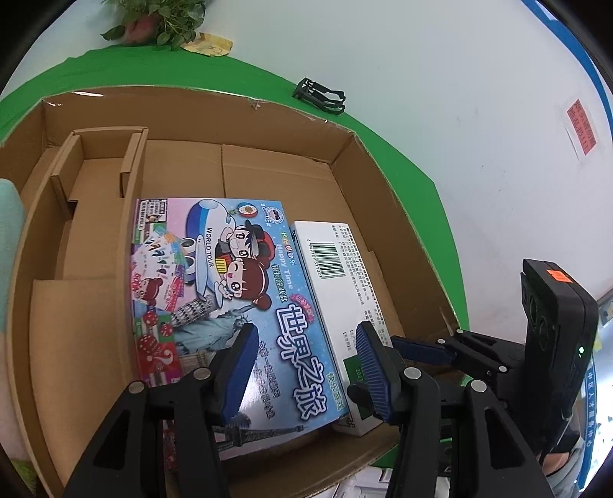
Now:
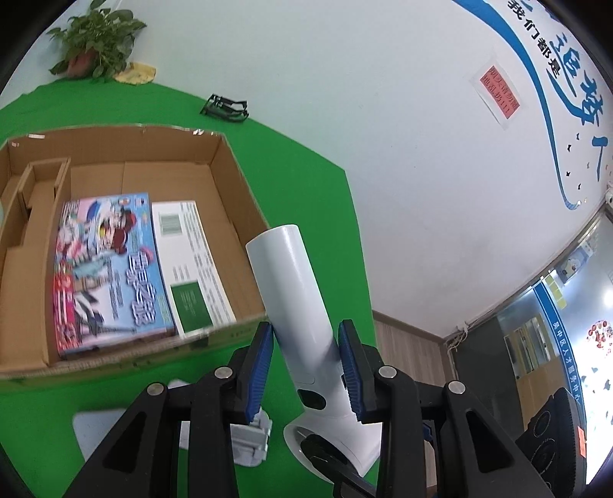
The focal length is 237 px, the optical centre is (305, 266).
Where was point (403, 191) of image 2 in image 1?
[483, 212]
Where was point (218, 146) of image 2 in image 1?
[346, 144]
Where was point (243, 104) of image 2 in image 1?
[340, 94]
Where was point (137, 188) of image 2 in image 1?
[247, 185]
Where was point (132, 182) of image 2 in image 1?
[237, 175]
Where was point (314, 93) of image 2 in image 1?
[413, 95]
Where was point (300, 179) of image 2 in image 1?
[405, 191]
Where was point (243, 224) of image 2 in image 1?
[397, 261]
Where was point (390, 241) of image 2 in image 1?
[460, 259]
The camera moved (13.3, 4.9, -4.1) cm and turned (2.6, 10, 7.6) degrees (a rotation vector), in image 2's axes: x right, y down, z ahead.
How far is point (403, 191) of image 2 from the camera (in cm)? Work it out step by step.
Match in image 1: (483, 212)
Lens distortion: too large to triangulate
Depth by eye: about 89.2 cm
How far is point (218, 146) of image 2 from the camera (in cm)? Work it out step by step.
Match in image 1: (346, 144)
Lens distortion: too large to triangulate
Depth by eye: about 34.4 cm
